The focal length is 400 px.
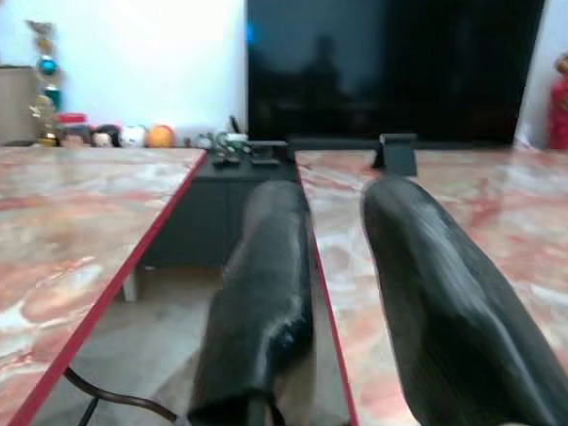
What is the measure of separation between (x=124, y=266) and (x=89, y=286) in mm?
48

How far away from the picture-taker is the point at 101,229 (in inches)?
19.79

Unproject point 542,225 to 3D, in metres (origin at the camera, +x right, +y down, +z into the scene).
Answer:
(0.348, 0.017, 0.525)

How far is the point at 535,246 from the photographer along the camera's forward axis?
0.466 meters

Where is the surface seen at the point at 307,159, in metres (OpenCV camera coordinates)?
(0.052, -0.120, 0.876)

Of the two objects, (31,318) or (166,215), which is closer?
(31,318)

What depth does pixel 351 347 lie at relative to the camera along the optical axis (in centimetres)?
30.5

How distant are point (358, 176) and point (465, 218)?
245mm

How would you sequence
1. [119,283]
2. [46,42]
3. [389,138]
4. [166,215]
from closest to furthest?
[119,283]
[166,215]
[389,138]
[46,42]

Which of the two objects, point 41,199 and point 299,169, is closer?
point 41,199

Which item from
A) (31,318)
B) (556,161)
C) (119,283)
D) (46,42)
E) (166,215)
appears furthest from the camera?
(46,42)

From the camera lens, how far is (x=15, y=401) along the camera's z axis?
25.6 cm

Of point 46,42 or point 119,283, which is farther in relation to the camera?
point 46,42

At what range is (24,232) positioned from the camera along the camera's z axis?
19.38 inches

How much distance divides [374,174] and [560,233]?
33.4 centimetres

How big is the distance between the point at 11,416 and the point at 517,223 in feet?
1.890

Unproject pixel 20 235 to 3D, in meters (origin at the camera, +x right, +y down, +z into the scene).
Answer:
(-0.324, 0.027, 0.483)

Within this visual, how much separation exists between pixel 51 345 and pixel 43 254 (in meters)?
0.168

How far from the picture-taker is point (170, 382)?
3.858 ft

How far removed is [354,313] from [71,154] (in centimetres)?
80.1

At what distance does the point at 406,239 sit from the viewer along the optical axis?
74 millimetres

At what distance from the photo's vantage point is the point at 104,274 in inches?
15.83

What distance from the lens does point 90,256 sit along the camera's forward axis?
0.436 meters
